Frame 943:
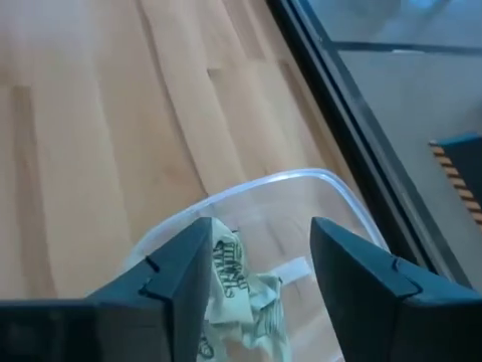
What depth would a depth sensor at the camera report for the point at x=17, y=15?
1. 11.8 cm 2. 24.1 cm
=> 2
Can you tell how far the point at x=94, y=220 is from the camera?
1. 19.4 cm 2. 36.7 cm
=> 1
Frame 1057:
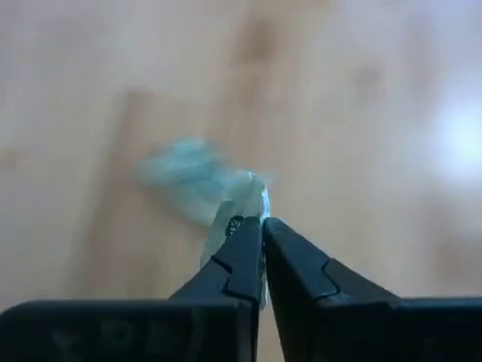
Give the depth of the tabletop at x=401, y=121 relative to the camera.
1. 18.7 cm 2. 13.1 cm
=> 1
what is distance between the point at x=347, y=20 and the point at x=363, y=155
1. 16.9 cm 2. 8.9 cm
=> 2
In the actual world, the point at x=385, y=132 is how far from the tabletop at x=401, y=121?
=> 1.4 cm.
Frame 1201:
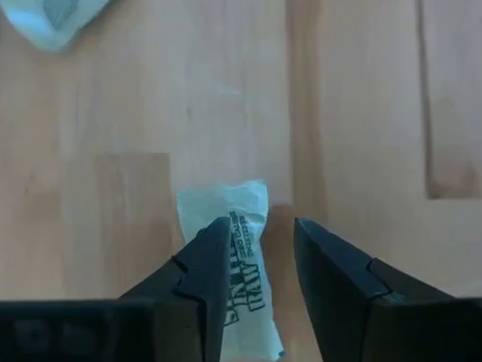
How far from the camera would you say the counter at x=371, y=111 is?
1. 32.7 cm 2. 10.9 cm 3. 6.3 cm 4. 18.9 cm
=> 2
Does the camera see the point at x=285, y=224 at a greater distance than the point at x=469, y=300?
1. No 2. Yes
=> 2
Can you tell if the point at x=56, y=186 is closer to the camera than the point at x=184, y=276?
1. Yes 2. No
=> 2
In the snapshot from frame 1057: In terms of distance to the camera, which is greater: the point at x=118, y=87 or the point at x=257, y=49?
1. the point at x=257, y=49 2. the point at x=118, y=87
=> 1
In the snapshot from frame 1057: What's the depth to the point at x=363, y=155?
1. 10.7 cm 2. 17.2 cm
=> 2
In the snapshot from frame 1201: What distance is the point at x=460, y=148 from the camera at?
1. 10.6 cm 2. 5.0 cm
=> 1
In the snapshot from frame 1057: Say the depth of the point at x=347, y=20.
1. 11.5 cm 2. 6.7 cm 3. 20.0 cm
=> 3
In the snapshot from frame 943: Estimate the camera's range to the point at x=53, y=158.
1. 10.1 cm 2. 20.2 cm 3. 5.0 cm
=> 2
